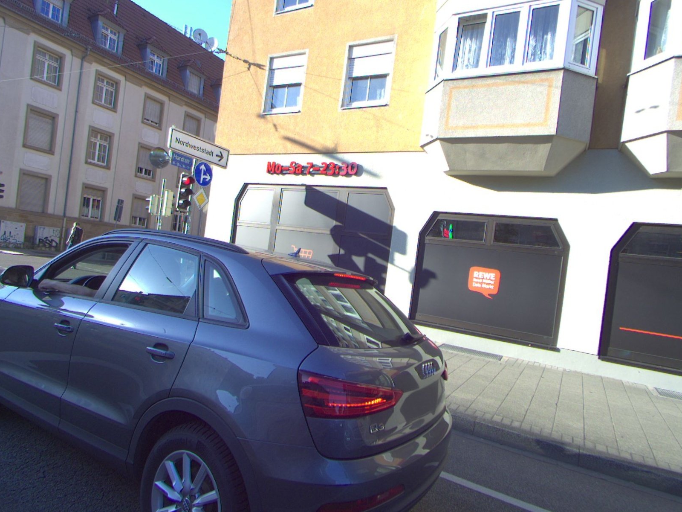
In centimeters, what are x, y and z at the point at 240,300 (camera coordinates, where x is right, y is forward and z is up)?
(-81, 334, -34)

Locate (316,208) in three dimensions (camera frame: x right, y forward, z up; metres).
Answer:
(-0.66, 10.95, 1.19)

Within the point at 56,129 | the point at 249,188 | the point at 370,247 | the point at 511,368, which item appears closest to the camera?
the point at 511,368

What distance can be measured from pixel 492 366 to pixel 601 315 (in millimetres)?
2281

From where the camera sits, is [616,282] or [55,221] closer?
[616,282]

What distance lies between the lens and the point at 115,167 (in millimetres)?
26707

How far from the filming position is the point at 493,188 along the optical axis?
8918 mm

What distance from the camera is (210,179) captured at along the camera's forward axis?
10.6m

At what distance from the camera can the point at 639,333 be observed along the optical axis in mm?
7670

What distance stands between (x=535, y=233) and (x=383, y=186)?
11.4 feet

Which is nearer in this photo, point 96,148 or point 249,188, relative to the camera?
point 249,188

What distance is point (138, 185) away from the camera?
92.6ft

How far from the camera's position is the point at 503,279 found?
8.76 metres

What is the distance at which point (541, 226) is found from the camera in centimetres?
851

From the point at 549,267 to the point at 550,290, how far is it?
17.4 inches

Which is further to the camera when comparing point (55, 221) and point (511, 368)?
point (55, 221)

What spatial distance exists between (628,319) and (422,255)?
156 inches

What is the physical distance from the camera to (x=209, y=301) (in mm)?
3529

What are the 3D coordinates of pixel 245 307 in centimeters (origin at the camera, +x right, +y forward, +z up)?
(-77, 335, -40)

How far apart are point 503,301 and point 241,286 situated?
7670mm

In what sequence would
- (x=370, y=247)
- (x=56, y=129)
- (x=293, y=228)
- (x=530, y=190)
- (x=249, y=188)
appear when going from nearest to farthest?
(x=530, y=190) → (x=370, y=247) → (x=293, y=228) → (x=249, y=188) → (x=56, y=129)

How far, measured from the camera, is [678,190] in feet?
24.7

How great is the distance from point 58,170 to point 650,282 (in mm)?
27639
